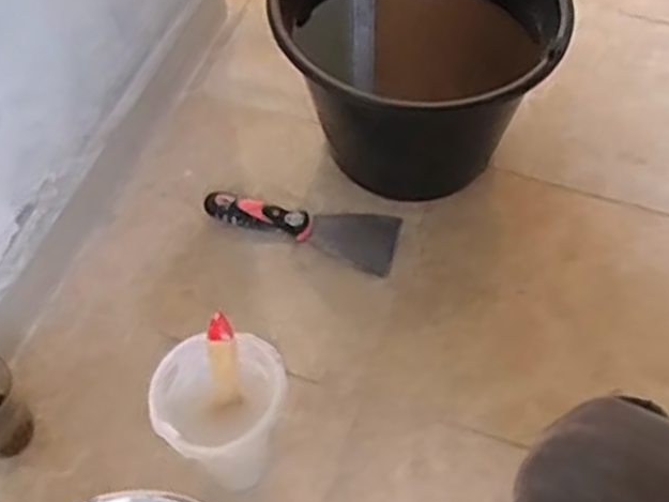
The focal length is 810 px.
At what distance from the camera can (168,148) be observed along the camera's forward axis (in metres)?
0.89

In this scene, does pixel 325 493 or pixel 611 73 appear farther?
pixel 611 73

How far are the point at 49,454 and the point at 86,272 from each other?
177 millimetres

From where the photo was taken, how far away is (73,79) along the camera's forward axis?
74.4cm

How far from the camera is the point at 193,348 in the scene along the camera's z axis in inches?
23.67

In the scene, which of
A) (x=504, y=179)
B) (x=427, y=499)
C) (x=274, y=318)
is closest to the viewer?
(x=427, y=499)

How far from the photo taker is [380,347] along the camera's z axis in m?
0.75

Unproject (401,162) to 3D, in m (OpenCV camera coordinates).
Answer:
(0.065, -0.085, 0.768)

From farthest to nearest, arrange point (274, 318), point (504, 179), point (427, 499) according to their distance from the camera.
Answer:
point (504, 179)
point (274, 318)
point (427, 499)

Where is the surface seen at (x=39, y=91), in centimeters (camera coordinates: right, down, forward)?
(-25.0, -13.5, 70.2)

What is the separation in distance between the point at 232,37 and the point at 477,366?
502 millimetres

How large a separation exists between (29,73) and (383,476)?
0.45 m

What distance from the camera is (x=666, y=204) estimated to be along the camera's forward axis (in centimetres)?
82.5

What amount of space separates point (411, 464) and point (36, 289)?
38.8 cm

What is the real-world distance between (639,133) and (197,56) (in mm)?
509

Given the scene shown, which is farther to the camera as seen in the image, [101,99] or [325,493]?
[101,99]

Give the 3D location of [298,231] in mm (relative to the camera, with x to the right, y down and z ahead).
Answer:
(-36, -19, 808)

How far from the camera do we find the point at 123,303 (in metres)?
0.77

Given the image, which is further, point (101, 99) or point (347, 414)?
point (101, 99)

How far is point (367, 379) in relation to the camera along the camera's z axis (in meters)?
0.74

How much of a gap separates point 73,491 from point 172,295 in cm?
19.0

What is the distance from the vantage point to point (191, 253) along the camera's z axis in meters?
0.81

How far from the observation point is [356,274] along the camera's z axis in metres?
0.79
